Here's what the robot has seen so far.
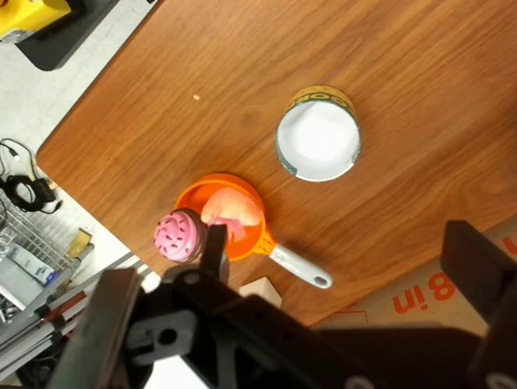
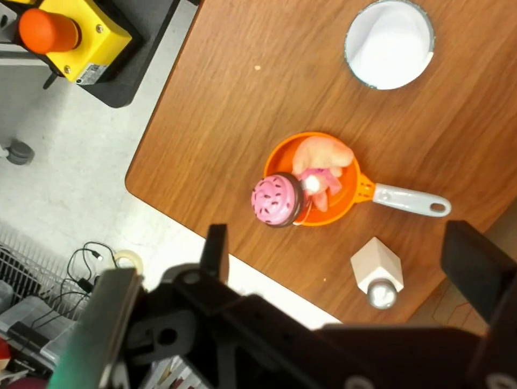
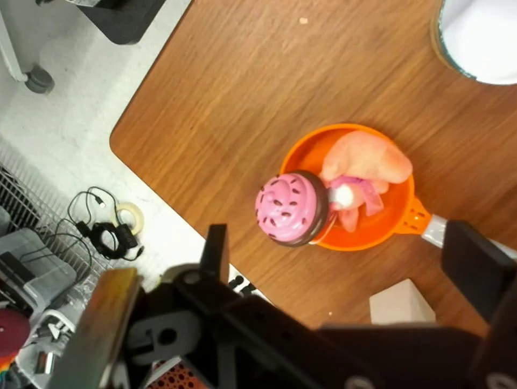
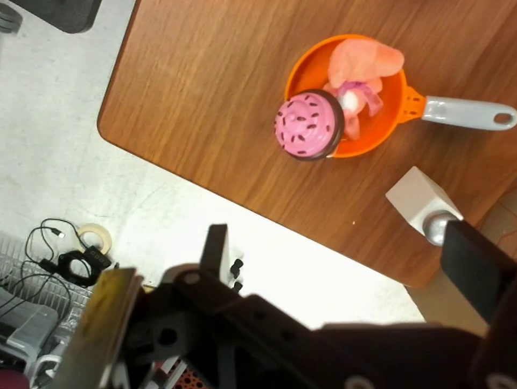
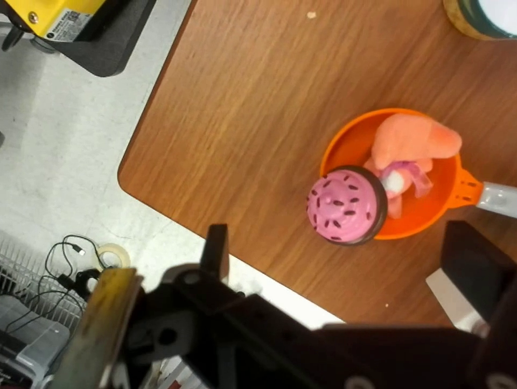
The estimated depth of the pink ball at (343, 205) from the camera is 8.7 inches.
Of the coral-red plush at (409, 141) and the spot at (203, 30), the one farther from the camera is the spot at (203, 30).
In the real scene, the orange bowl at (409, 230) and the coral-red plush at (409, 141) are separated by 2.7 inches, point to point.
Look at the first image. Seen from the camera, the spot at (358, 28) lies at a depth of 12.1 inches.
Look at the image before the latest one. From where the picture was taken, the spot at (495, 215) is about 14.6 inches away.
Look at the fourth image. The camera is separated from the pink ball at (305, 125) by 10.0 inches.
